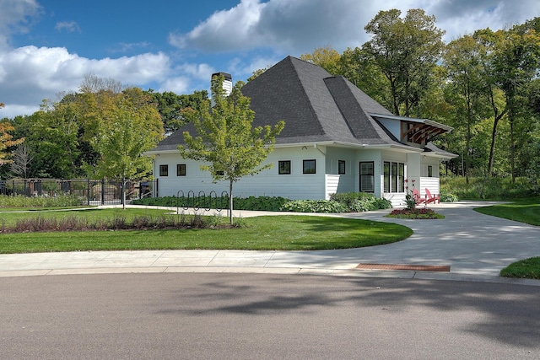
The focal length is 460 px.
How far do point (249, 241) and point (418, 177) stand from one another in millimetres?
20283

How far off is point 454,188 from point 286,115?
2029 centimetres

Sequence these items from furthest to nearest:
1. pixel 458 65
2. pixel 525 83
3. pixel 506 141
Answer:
pixel 506 141 → pixel 458 65 → pixel 525 83

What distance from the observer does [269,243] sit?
12383mm

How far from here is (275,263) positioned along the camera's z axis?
10.1m

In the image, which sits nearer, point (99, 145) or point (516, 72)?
point (99, 145)

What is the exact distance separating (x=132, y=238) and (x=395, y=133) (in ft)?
62.6

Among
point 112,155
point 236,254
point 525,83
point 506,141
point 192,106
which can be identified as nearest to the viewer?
point 236,254

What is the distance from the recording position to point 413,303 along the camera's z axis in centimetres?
679

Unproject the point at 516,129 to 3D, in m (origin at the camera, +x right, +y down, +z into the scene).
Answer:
(24.08, -4.94, 45.06)

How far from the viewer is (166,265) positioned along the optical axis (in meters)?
10.2

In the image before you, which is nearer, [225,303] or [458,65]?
[225,303]

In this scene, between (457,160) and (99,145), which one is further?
(457,160)

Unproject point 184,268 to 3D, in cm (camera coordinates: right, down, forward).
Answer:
(-184, 190, 993)

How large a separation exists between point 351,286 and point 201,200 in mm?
19404

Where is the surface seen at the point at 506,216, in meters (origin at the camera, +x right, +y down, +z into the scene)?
(10.14, 1.55, 19.78)

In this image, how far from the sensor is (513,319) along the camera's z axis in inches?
232

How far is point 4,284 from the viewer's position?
8.61 m

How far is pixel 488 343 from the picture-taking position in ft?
16.6

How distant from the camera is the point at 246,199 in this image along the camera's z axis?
2489 cm

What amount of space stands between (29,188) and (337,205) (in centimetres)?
2272

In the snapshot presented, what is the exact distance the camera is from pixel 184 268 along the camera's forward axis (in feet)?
32.6

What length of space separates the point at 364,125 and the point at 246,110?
13.0m
